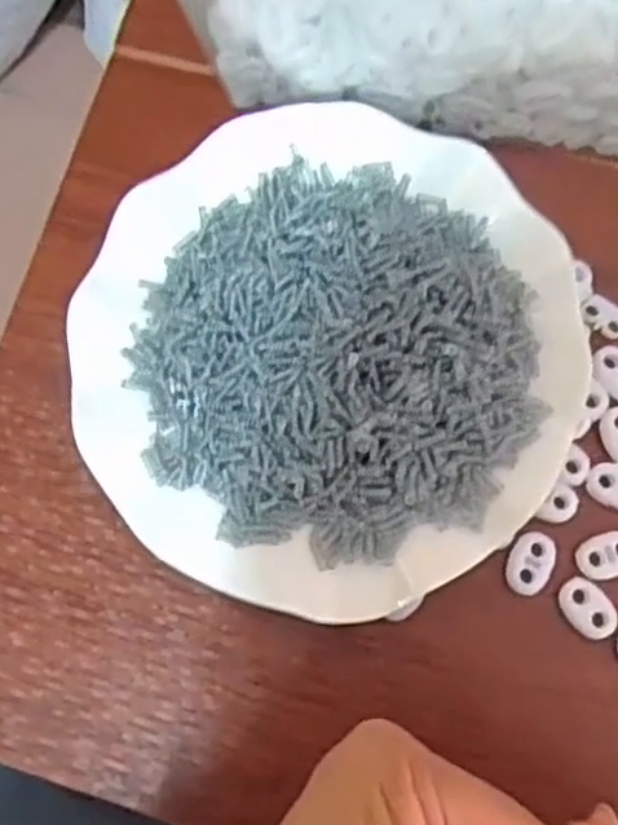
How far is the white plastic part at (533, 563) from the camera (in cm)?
30.8
